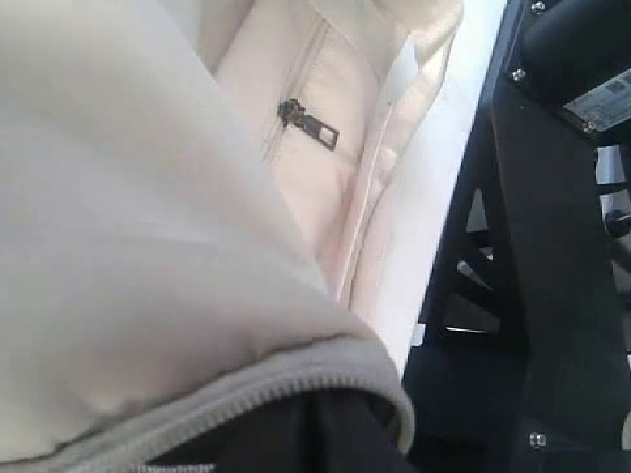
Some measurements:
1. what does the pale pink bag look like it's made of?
smooth woven fabric, maybe nylon
2. is the surface at (465, 143) nearer to camera compared to the surface at (524, 380)
Reply YES or NO.
YES
3. Work out how far the surface at (567, 246) is from the small white sticker seen at (608, 93). I need it in centimetres.
12.5
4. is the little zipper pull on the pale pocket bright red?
no, the zipper pull is dark, almost black.
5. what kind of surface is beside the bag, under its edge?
a plain white surface
6. Please report the distance between the lens and the surface at (502, 137). I need it in centimetres.
47.3
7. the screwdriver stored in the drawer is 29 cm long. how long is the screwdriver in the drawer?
29 cm
